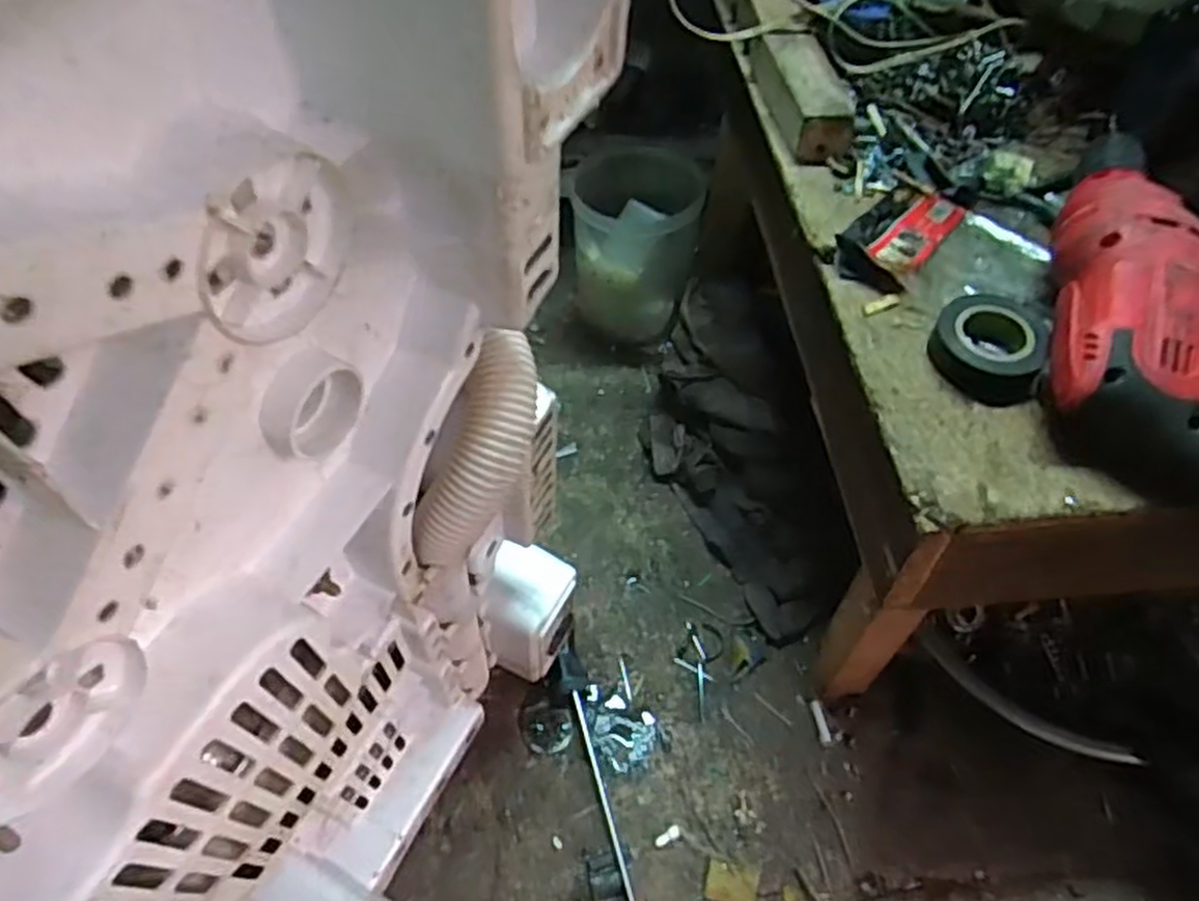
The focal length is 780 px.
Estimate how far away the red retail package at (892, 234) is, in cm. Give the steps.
Opposite edges: (934, 194), (851, 280)
Actual span ≈ 7.6 cm
Apparent span = √((934 - 851)² + (280 - 194)²) = 120 px
Distance from the camera = focal length · actual span / apparent span = 780 · 7.6 / 120 = 49.4 cm
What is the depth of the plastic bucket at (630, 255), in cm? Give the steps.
Opposite edges: (637, 140), (637, 345)
Actual span ≈ 22.6 cm
Apparent span = 345 - 140 = 205 px
Distance from the camera = focal length · actual span / apparent span = 780 · 22.6 / 205 = 86.0 cm
